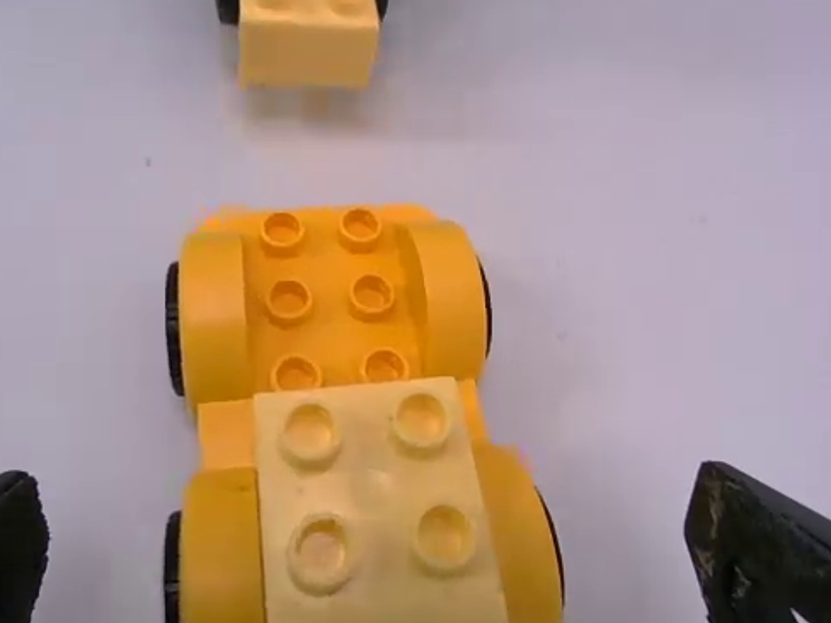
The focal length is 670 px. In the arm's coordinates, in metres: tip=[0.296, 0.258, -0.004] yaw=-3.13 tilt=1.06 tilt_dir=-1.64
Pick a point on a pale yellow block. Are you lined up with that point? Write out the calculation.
Pale yellow block: at (365, 465)
Going straight down, the gripper lands at: (362, 506)
Gap right in the picture ≈ 0.000 m
Gap up in the picture ≈ 0.005 m
Picture right, in the arm's axes = (cos(yaw), sin(yaw)) = (cos(-3.13), sin(-3.13)) = (-1.000, -0.012)
Picture up, in the arm's axes = (-sin(yaw), cos(yaw)) = (0.012, -1.000)
Move = gap right · picture right + gap up · picture up = 0.000 · (-1.000, -0.012) + 0.005 · (0.012, -1.000) = (0.000, -0.005) m
New position = tip + move = (0.296, 0.258) + (0.000, -0.005) = (0.296, 0.253) m
Length of the move = √(0.000² + (-0.005)²) = 0.005 m
Lined up (within 0.02 m)? 0.005 < 0.02, so yes
